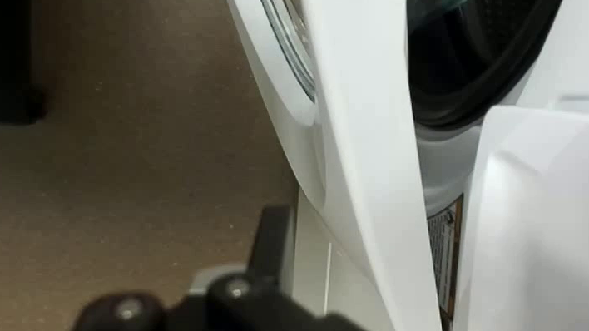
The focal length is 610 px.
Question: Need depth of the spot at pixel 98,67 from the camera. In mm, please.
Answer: Its depth is about 898 mm.

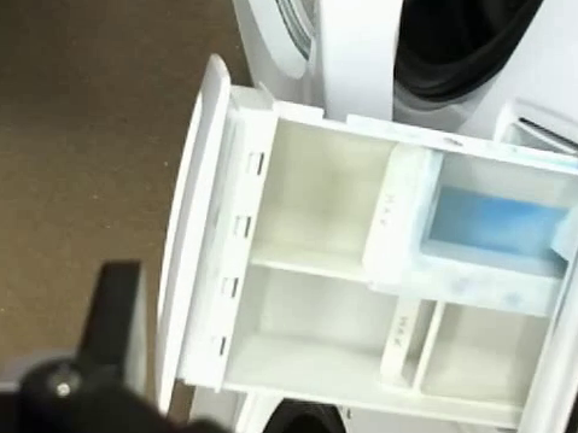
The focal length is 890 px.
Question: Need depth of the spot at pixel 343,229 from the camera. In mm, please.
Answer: Its depth is about 367 mm.

